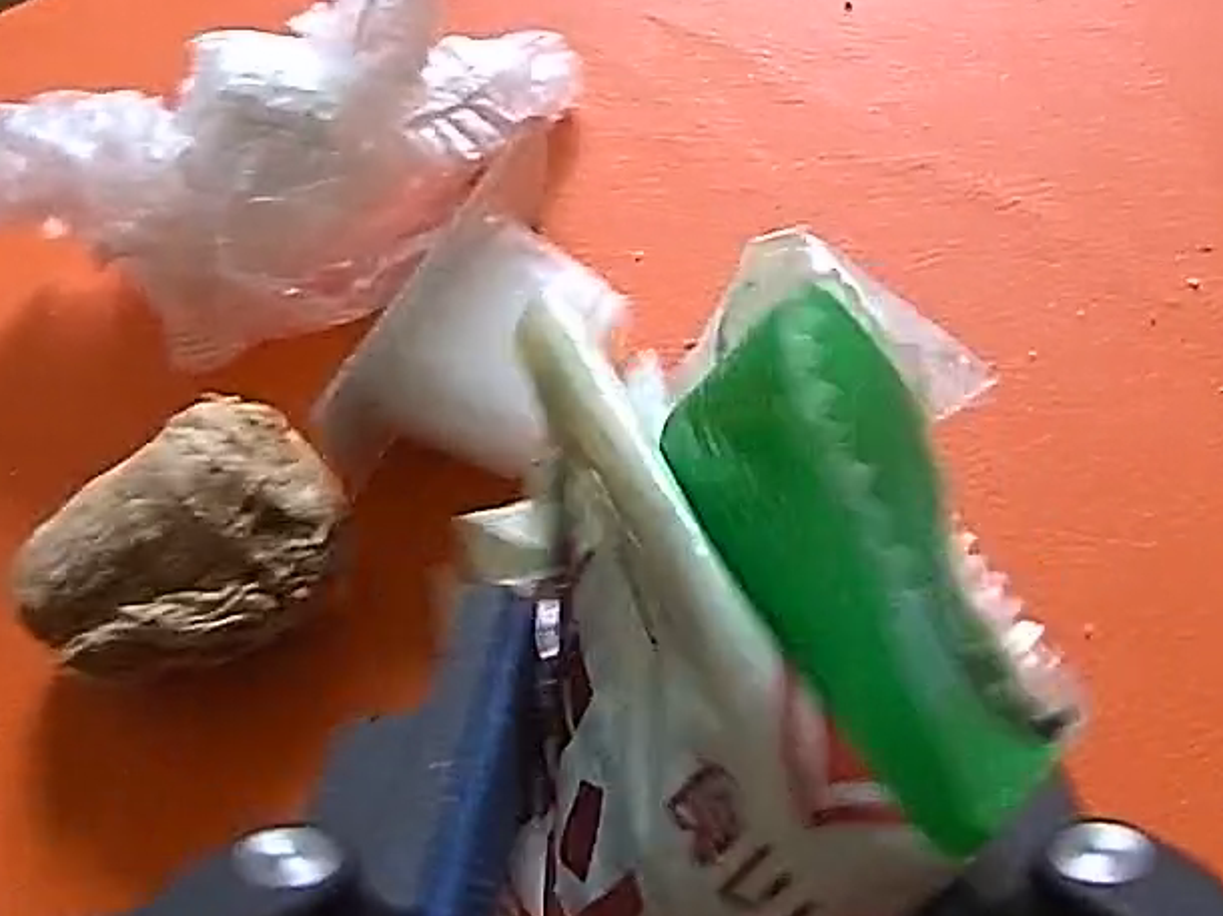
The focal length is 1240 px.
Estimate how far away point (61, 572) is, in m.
0.14
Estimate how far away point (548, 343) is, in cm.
10.4
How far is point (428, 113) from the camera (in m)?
0.18
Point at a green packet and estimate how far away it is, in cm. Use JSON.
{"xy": [851, 570], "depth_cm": 7.8}
